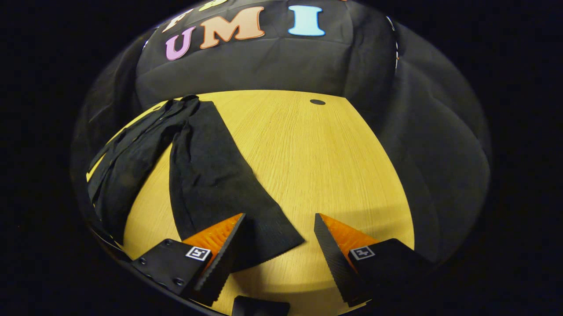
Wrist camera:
nearer of the surface at [337, 93] and the black garment @ [211, 184]: The black garment @ [211, 184]
nearer of the surface at [315, 249] and the wooden counter @ [316, 166]: The surface at [315, 249]
nearer of the surface at [203, 172] and the surface at [265, 276]: The surface at [265, 276]
nearer of the surface at [185, 172] and the surface at [245, 76]: The surface at [185, 172]
